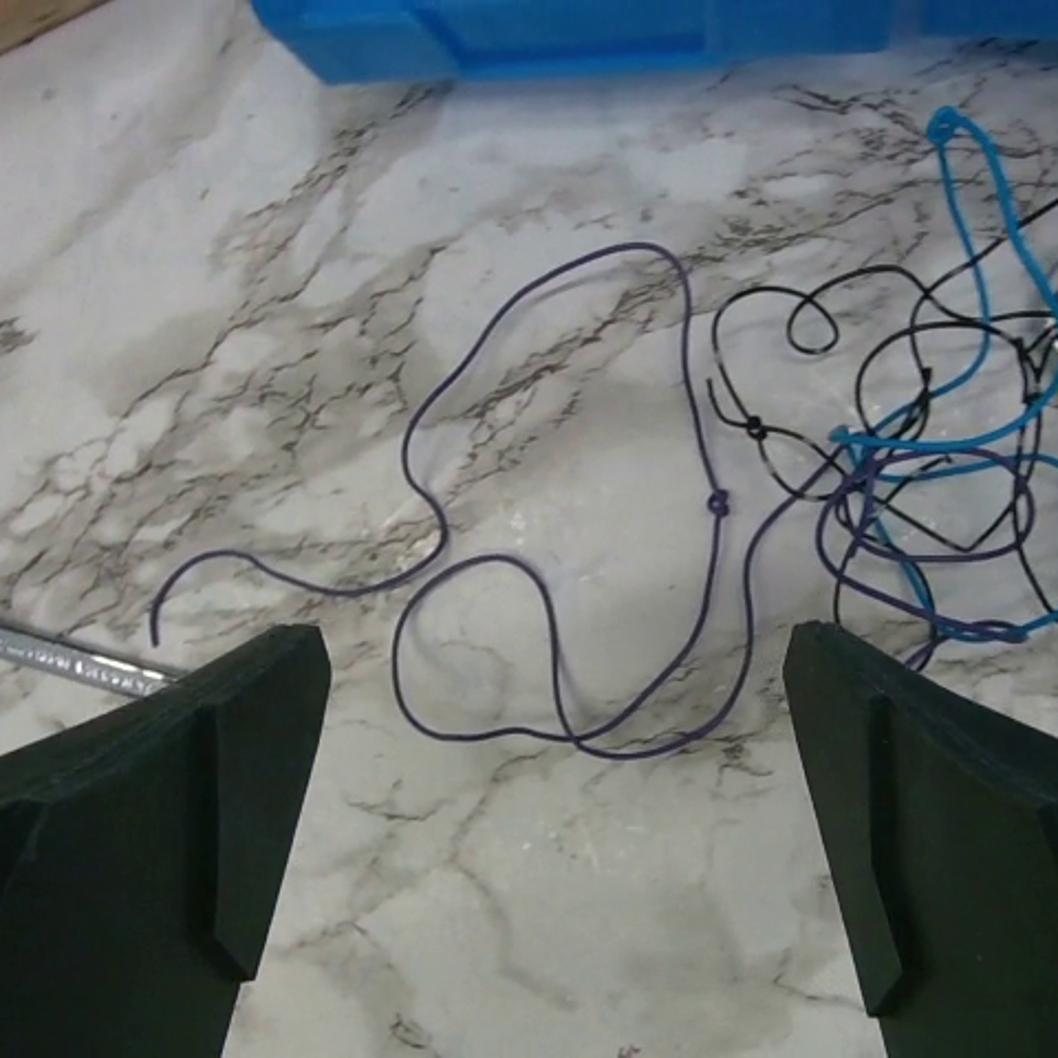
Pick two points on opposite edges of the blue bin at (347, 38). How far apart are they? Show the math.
Physical size ≈ 15.0 cm
Opposite edges: (283, 40), (887, 40)
Apparent size = 887 − 283 = 604 px
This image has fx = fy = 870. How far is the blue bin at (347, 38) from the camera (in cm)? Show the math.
Distance from the camera = focal length × physical size ÷ apparent size = 870 × 15.0 ÷ 604 = 21.6 cm
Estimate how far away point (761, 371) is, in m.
0.241
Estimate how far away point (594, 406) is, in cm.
25.1
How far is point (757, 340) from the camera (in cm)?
24.1
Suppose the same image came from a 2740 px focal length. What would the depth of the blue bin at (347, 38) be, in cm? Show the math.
Distance from the camera = focal length × physical size ÷ apparent size = 2740 × 15.0 ÷ 604 = 68.0 cm
